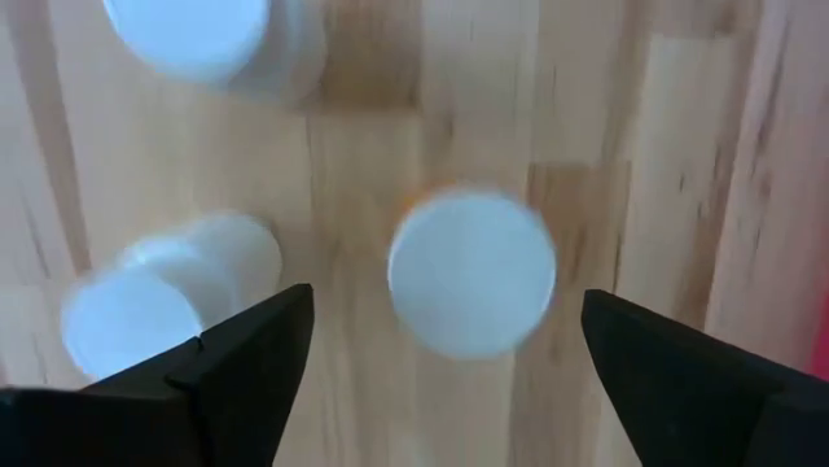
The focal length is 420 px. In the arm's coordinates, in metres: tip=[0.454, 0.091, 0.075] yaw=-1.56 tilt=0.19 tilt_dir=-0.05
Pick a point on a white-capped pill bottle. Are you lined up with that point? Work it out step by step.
White-capped pill bottle: at (472, 273)
Spot straight below the gripper: (455, 307)
Gap right in the image ≈ 0.004 m
Gap up in the image ≈ 0.010 m
Image right, in the arm's axes = (cos(yaw), sin(yaw)) = (cos(-1.56), sin(-1.56)) = (0.011, -1.000)
Image up, in the arm's axes = (-sin(yaw), cos(yaw)) = (1.000, 0.011)
Move = gap right × image right + gap up × image up = 0.004 × (0.011, -1.000) + 0.010 × (1.000, 0.011) = (0.010, -0.004) m
Goal = tip + move = (0.454, 0.091) + (0.010, -0.004) = (0.464, 0.087) m
Length of the move = √(0.010² + (-0.004)²) = 0.011 m
Lined up (within 0.02 m)? 0.011 < 0.02, so yes
